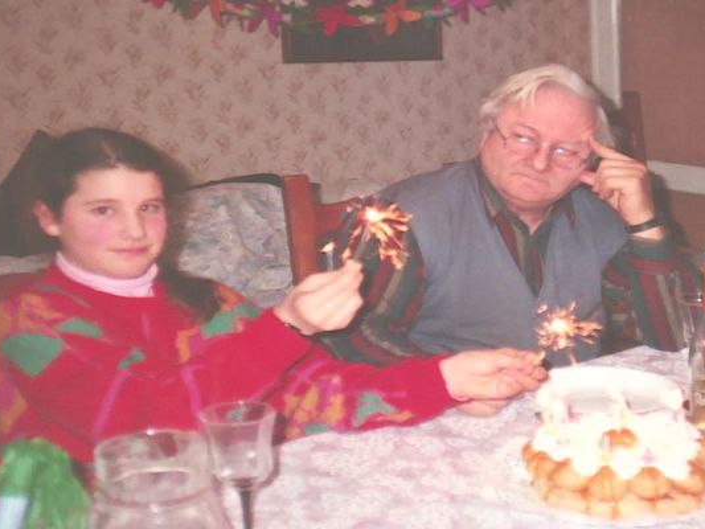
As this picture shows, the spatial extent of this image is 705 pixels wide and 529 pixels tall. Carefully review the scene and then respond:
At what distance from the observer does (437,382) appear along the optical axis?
127 centimetres

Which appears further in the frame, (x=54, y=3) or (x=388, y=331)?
(x=54, y=3)

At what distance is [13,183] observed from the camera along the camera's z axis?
8.76 ft

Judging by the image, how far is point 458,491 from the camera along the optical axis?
104 cm

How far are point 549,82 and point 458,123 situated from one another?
2234 mm

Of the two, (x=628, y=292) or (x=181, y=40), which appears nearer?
(x=628, y=292)

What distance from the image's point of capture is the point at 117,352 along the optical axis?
1.23 meters

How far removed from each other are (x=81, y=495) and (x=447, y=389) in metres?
0.69

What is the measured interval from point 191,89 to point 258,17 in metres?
0.37

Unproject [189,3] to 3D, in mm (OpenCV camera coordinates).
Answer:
(-588, -945, 3300)

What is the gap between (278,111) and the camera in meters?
3.58

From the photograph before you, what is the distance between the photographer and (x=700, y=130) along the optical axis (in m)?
4.12

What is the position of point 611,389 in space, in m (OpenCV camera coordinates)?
(0.32, 0.15, 1.13)

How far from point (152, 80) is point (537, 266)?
1.93m

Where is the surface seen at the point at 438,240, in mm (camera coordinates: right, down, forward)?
(169, -48, 1801)

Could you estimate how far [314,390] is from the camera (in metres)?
1.35

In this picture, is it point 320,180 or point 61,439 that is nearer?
point 61,439

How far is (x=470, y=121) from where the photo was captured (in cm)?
403

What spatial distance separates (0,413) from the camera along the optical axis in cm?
127

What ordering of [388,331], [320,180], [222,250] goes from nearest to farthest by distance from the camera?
[388,331], [222,250], [320,180]

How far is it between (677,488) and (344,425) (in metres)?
0.45

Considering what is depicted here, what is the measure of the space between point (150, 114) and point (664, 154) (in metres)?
2.41

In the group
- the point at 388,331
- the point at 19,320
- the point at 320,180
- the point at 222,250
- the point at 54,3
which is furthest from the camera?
the point at 320,180
